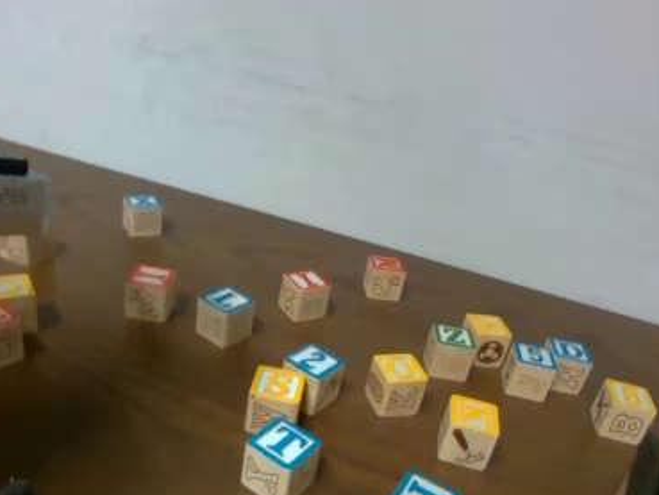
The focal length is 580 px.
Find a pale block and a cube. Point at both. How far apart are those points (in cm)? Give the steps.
Pale block: pixel (395, 381), depth ≈ 37.5 cm
Cube: pixel (311, 360), depth ≈ 37.3 cm
Gap across the image ≈ 5.6 cm
Depth gap = 37.5 - 37.3 = 0.2 cm
Straight-line distance = √(gap across the image² + depth gap²) = √(5.6² + 0.2²) = 5.6 cm
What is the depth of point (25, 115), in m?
0.686
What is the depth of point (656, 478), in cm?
8.7
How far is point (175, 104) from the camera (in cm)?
62.8
